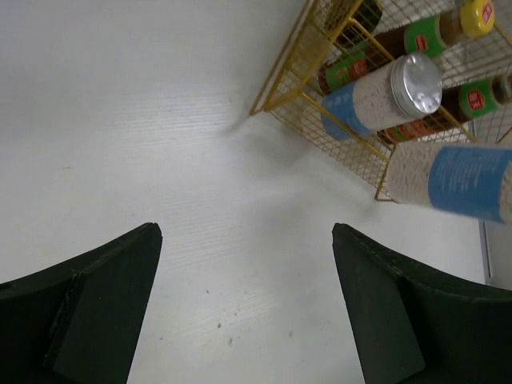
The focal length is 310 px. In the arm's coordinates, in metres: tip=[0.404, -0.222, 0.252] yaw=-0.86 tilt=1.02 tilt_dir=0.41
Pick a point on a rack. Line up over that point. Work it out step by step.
Rack: pixel (290, 95)
Spot straight below the gripper: (165, 222)
Error right in the image ≈ 0.103 m
Error up in the image ≈ 0.128 m
Image right, in the arm's axes = (cos(yaw), sin(yaw)) = (cos(-0.86), sin(-0.86)) = (0.652, -0.758)
Image up, in the arm's axes = (-sin(yaw), cos(yaw)) = (0.758, 0.652)
Move = error right × image right + error up × image up = 0.103 × (0.652, -0.758) + 0.128 × (0.758, 0.652) = (0.164, 0.005) m
Target = tip + move = (0.404, -0.222) + (0.164, 0.005) = (0.568, -0.217) m
Length of the move = √(0.164² + 0.005²) = 0.164 m
Lined up before the move (within 0.02 m)? 0.164 ≥ 0.02, so no
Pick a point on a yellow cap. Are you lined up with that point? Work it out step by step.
Yellow cap: pixel (484, 15)
Spot straight below the gripper: (165, 222)
Error right in the image ≈ 0.215 m
Error up in the image ≈ 0.170 m
Image right, in the arm's axes = (cos(yaw), sin(yaw)) = (cos(-0.86), sin(-0.86)) = (0.652, -0.758)
Image up, in the arm's axes = (-sin(yaw), cos(yaw)) = (0.758, 0.652)
Move = error right × image right + error up × image up = 0.215 × (0.652, -0.758) + 0.170 × (0.758, 0.652) = (0.269, -0.052) m
Target = tip + move = (0.404, -0.222) + (0.269, -0.052) = (0.673, -0.274) m
Length of the move = √(0.269² + (-0.052)²) = 0.274 m
Lined up (within 0.02 m)? 0.274 ≥ 0.02, so no
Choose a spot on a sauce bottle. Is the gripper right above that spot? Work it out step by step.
Sauce bottle: pixel (430, 35)
Spot straight below the gripper: (165, 222)
Error right in the image ≈ 0.201 m
Error up in the image ≈ 0.170 m
Image right, in the arm's axes = (cos(yaw), sin(yaw)) = (cos(-0.86), sin(-0.86)) = (0.652, -0.758)
Image up, in the arm's axes = (-sin(yaw), cos(yaw)) = (0.758, 0.652)
Move = error right × image right + error up × image up = 0.201 × (0.652, -0.758) + 0.170 × (0.758, 0.652) = (0.260, -0.042) m
Target = tip + move = (0.404, -0.222) + (0.260, -0.042) = (0.664, -0.264) m
Length of the move = √(0.260² + (-0.042)²) = 0.263 m
Lined up (within 0.02 m)? 0.263 ≥ 0.02, so no
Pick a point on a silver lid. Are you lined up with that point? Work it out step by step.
Silver lid: pixel (417, 87)
Spot straight below the gripper: (165, 222)
Error right in the image ≈ 0.181 m
Error up in the image ≈ 0.118 m
Image right, in the arm's axes = (cos(yaw), sin(yaw)) = (cos(-0.86), sin(-0.86)) = (0.652, -0.758)
Image up, in the arm's axes = (-sin(yaw), cos(yaw)) = (0.758, 0.652)
Move = error right × image right + error up × image up = 0.181 × (0.652, -0.758) + 0.118 × (0.758, 0.652) = (0.207, -0.060) m
Target = tip + move = (0.404, -0.222) + (0.207, -0.060) = (0.611, -0.282) m
Length of the move = √(0.207² + (-0.060)²) = 0.216 m
Lined up (within 0.02 m)? 0.216 ≥ 0.02, so no
